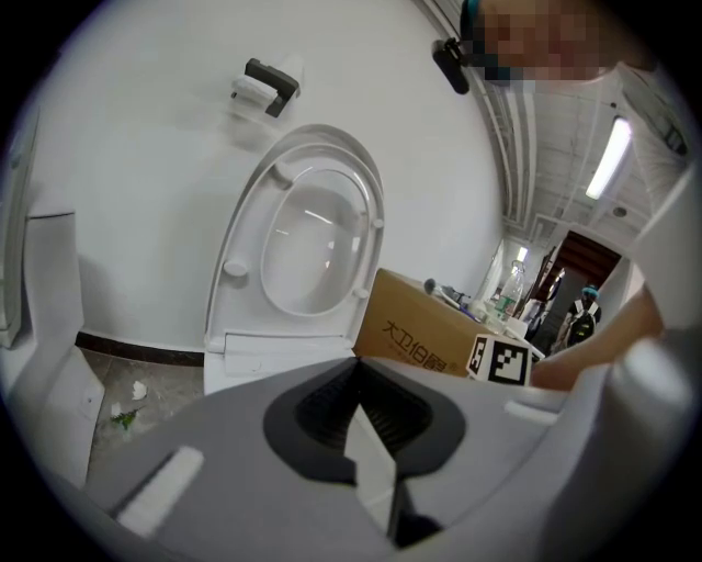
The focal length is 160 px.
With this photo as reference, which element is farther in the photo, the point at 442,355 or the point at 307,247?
the point at 442,355

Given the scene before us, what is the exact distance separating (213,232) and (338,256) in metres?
0.370

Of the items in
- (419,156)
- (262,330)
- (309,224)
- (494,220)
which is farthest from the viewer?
(494,220)

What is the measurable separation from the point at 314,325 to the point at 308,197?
31.1 centimetres

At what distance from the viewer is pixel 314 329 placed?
0.402 meters

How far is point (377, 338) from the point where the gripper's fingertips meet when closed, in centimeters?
75.6

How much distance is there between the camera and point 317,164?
28.5 centimetres

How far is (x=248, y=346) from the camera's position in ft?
0.956

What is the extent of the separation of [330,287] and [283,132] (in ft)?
1.689

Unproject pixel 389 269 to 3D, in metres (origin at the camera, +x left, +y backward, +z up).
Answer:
(-0.222, -0.975, 0.063)

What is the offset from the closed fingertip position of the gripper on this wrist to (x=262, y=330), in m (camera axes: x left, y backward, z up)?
(0.202, -0.213, -0.057)

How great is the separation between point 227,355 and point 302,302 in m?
0.205

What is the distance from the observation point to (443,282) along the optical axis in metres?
1.524

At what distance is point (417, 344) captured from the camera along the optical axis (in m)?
0.660

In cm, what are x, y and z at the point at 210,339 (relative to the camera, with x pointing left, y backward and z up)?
(27.3, -24.8, -11.5)

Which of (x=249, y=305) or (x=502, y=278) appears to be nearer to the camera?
(x=249, y=305)

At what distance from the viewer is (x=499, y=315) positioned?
580 millimetres

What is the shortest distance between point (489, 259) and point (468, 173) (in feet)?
7.440

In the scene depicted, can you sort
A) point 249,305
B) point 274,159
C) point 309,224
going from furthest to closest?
point 309,224 → point 249,305 → point 274,159

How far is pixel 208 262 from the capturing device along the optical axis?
39.2 centimetres

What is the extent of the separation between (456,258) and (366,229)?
1520 millimetres

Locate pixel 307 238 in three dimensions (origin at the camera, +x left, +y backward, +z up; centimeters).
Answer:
(10.8, -38.3, 9.9)

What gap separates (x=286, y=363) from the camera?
32.2 centimetres

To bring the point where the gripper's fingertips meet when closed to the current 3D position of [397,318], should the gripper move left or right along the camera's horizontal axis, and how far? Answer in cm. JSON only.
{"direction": "right", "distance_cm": 20.3}

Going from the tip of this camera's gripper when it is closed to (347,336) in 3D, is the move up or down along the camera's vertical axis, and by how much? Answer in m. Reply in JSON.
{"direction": "down", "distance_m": 0.114}

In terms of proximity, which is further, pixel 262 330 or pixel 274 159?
pixel 262 330

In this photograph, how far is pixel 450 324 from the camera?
0.579m
